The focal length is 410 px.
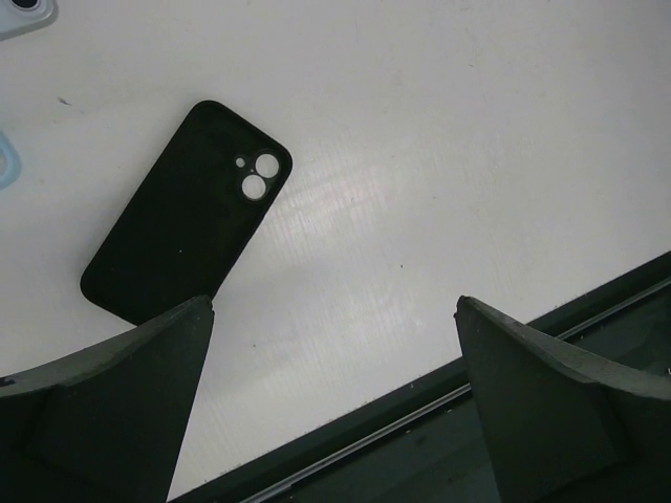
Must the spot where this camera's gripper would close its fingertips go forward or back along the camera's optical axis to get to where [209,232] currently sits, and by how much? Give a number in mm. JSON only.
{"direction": "forward", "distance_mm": 126}

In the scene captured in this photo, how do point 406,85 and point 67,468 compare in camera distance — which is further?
point 406,85

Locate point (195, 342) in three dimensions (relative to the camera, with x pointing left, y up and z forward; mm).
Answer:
(46, -27, 131)

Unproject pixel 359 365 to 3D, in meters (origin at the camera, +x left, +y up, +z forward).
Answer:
(-0.016, -0.083, 0.319)

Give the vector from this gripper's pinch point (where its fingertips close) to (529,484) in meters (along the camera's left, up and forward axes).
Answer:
(-0.046, -0.035, -0.056)

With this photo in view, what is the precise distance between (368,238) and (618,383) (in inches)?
9.65

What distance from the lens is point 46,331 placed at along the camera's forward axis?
0.833 feet

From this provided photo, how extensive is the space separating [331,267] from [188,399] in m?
0.189

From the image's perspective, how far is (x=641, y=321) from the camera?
40.3 centimetres

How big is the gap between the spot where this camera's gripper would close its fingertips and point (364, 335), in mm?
175

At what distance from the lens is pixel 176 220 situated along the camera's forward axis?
0.269 m

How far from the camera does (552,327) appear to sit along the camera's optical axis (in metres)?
0.375

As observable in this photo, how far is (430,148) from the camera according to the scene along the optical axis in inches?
12.70

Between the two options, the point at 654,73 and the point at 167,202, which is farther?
the point at 654,73

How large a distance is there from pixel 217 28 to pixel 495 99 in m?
0.220

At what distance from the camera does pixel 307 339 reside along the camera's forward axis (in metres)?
0.305

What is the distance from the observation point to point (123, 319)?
0.863 feet

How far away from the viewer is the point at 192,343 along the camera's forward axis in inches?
5.09

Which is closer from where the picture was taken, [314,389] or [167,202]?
[167,202]

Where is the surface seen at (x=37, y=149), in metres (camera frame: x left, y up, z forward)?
(0.182, 0.066, 0.245)

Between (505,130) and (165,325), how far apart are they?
322 mm

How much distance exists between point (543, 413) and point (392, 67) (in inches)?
11.14

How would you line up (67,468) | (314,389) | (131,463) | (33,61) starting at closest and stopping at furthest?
1. (67,468)
2. (131,463)
3. (33,61)
4. (314,389)

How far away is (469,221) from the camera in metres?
0.338

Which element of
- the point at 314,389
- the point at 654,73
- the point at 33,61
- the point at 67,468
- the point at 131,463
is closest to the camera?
the point at 67,468

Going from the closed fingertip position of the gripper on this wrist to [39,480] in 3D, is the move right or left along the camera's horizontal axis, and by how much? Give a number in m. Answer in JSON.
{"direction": "left", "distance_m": 0.047}

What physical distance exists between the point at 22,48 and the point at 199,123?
0.345 feet
